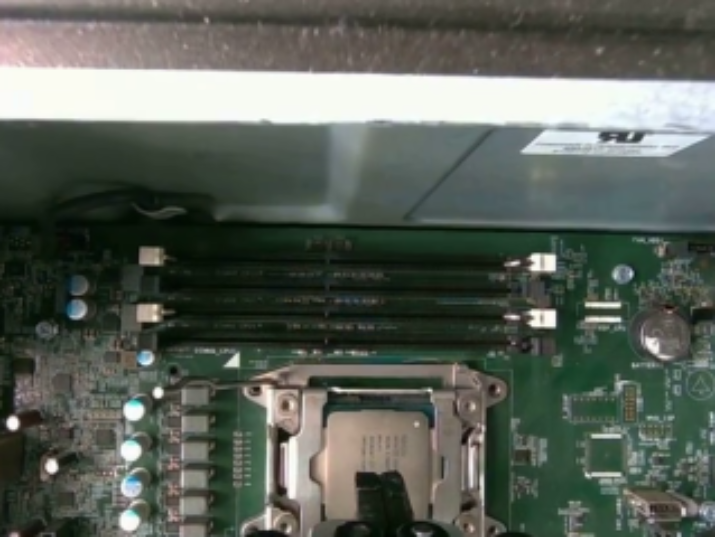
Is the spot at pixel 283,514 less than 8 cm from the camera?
No
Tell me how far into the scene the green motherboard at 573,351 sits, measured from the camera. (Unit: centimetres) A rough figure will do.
20 cm
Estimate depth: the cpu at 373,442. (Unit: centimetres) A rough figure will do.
19 cm
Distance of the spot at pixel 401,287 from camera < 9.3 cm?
No
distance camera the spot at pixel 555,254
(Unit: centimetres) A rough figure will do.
21 cm
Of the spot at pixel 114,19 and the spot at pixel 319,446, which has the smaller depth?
The spot at pixel 114,19
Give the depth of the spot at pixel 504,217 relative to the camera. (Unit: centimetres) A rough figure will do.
19 cm
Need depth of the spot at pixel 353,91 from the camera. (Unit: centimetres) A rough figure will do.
5 cm
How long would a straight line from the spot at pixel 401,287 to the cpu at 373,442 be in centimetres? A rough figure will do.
6 cm
